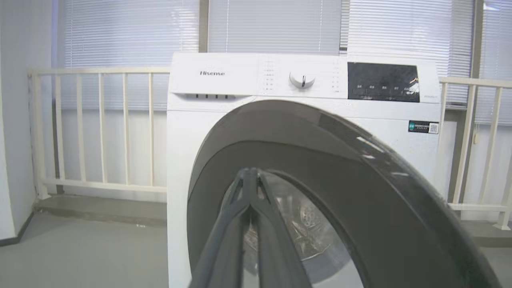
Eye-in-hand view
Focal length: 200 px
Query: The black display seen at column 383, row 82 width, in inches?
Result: 3.0 in
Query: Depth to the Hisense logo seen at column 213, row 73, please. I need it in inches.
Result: 16.1 in
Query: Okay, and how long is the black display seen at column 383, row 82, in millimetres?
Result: 142 mm
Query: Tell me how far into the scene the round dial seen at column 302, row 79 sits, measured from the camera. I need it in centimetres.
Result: 38.8 cm
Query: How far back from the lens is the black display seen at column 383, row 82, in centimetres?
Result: 38.9 cm
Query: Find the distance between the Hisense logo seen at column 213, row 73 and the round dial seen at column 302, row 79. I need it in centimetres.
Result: 18.4 cm
